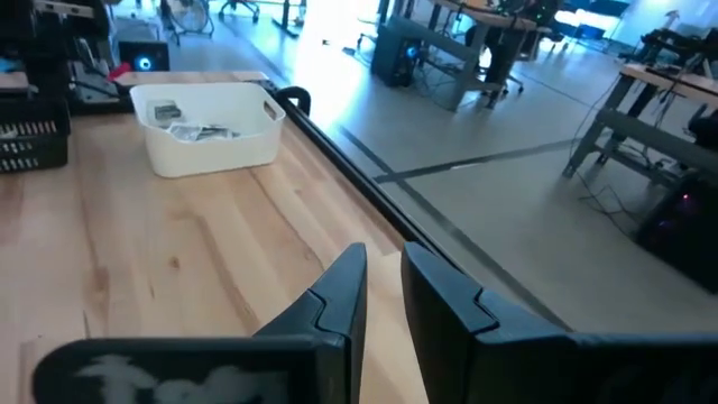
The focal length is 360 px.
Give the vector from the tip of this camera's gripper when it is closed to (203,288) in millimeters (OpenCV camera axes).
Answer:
(-168, 71, 265)

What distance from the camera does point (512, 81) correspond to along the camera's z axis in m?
4.36

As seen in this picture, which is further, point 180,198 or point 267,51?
point 267,51

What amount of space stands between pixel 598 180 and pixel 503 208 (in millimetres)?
1112

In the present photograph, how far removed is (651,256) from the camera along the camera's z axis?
2135 millimetres

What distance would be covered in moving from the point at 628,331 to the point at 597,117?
5.004ft

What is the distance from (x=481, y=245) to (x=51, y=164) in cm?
179.7

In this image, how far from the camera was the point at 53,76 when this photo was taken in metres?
0.53

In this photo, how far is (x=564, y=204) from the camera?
241.1 centimetres

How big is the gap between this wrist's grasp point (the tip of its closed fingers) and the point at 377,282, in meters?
0.33

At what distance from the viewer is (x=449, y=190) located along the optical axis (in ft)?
7.41

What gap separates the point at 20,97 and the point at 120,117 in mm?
127

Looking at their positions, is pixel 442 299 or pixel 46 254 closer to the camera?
pixel 442 299

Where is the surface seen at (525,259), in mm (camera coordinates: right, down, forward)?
(870, 302, 1888)

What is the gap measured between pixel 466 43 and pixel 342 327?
3.54m

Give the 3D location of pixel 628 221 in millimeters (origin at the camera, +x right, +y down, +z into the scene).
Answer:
(1794, 134, 2394)

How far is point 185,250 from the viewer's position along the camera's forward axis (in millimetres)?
408

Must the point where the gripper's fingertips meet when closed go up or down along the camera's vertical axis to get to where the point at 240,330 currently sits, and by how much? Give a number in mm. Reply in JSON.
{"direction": "down", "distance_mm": 104}

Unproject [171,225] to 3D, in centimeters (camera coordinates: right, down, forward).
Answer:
(-22.2, 2.8, 43.4)

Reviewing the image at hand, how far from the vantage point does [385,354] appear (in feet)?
1.17

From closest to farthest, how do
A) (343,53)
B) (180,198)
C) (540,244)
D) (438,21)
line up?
(180,198)
(540,244)
(438,21)
(343,53)

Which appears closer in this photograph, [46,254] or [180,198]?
[46,254]

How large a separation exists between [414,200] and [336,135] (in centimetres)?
78.3

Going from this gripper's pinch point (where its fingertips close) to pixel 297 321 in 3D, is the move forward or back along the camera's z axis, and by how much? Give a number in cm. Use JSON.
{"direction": "back", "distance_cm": 4.7}

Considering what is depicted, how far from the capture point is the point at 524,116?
11.812 feet

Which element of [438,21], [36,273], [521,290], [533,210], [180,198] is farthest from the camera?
[438,21]

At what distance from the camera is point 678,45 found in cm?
232.7
